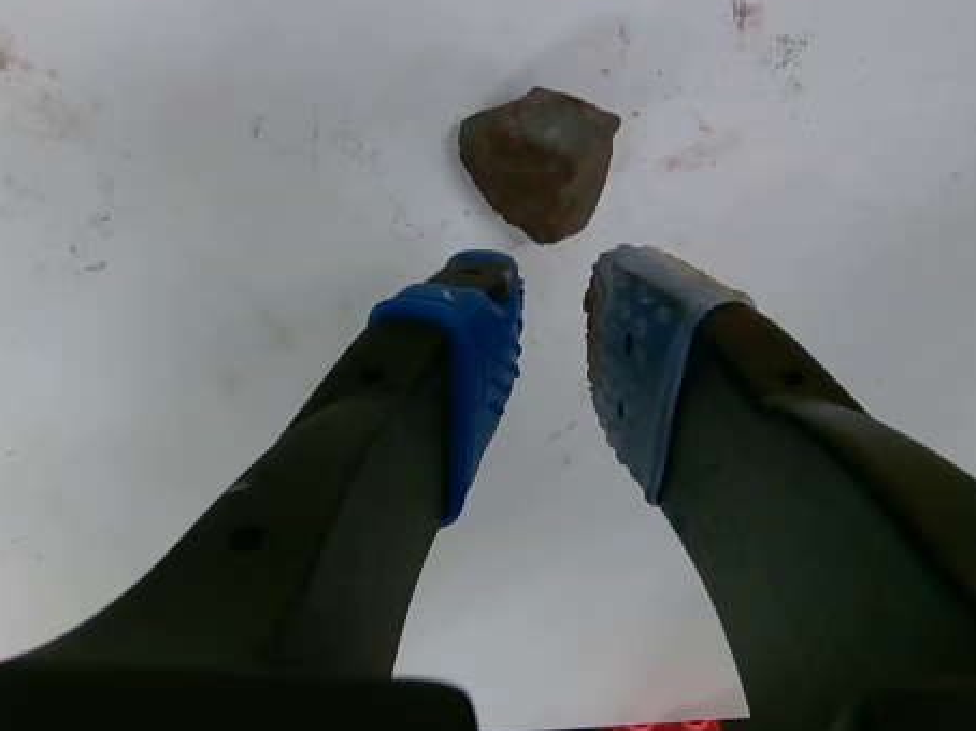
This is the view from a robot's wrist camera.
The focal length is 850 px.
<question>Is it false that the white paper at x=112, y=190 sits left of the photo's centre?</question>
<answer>no</answer>
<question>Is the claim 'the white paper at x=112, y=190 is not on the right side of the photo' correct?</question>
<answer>yes</answer>
